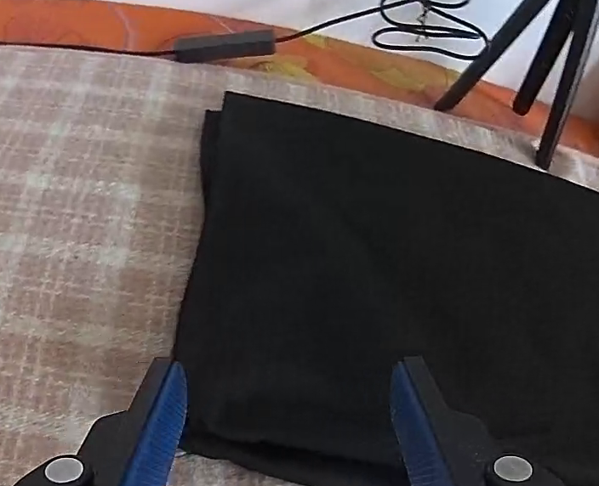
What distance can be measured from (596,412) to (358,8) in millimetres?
345

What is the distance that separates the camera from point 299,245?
239mm

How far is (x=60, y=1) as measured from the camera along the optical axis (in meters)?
0.368

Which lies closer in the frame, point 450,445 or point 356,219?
point 450,445

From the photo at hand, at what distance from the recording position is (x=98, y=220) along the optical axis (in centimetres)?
23.3

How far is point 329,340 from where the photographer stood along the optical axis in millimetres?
211

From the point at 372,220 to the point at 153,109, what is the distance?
0.466ft

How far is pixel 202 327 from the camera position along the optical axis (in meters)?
0.201

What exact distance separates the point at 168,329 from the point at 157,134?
0.122 meters

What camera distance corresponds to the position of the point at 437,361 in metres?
0.222

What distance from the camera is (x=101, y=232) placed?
0.229m

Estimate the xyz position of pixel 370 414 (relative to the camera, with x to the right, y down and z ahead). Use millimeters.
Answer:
(28, 67, 196)

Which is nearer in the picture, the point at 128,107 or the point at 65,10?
the point at 128,107

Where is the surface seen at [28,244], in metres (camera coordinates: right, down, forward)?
(-0.123, 0.001, 0.215)

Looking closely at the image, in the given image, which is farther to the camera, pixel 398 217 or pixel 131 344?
pixel 398 217

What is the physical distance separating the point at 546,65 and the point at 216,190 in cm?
29.9

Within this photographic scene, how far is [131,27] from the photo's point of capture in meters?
0.361

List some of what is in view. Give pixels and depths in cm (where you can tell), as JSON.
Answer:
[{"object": "orange patterned sheet", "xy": [95, 27], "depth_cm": 35.1}, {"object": "small black tripod", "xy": [563, 36]}]
